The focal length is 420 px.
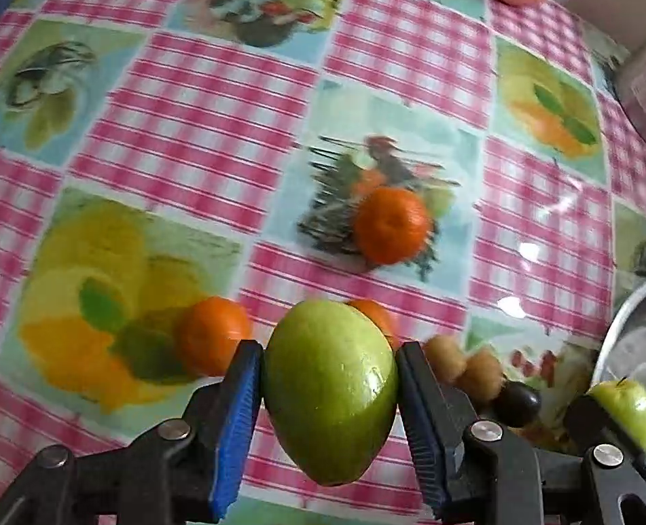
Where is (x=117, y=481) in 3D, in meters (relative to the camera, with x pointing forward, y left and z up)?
(0.065, 0.039, -0.043)

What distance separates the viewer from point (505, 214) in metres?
0.249

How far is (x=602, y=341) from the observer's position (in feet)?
0.779

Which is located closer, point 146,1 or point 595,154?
point 146,1

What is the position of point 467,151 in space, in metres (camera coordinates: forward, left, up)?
(0.258, -0.096, 0.073)

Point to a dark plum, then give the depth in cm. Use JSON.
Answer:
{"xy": [518, 402], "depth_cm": 19.3}

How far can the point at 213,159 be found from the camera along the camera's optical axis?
226 millimetres

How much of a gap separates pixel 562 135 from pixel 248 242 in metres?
0.253

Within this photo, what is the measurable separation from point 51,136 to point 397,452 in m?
0.272

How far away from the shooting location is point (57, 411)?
17.2cm

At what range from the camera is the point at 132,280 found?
0.200 meters

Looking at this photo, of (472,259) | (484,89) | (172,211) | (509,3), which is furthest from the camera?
(509,3)

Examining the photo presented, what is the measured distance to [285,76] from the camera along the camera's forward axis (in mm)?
250

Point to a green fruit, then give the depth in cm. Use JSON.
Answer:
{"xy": [331, 409], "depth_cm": 9.4}

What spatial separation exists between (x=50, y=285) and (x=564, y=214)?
328 millimetres

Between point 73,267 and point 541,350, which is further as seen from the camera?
point 541,350

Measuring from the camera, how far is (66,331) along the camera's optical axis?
185 millimetres

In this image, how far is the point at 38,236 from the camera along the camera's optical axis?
19.6 centimetres

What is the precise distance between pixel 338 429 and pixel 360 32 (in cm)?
27.4
